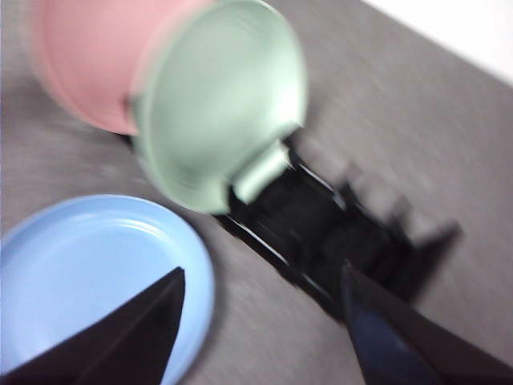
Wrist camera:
Input: Estimate how far the blue plate at (81, 257) sits to the left or right of the gripper tips. Answer in cm. Use signs: + is right.
Output: -17.5
Input: You're trying to reach the pink plate at (90, 46). Move left or right?
Output: left
Input: Where is the green plate at (220, 100) vertically relative to where my hand is pointing, in the wrist camera image? Answer in cm. Use signs: + is down.
Output: -2.8
Input: Looking at the image, how far left or right of the fingertips is the green plate at (220, 100)? Answer in cm. Use signs: + is right.
Output: -4.2
Input: fingertips to the blue plate at (81, 257), forward component along the gripper's pointing direction only? Answer in cm.
Output: 19.8
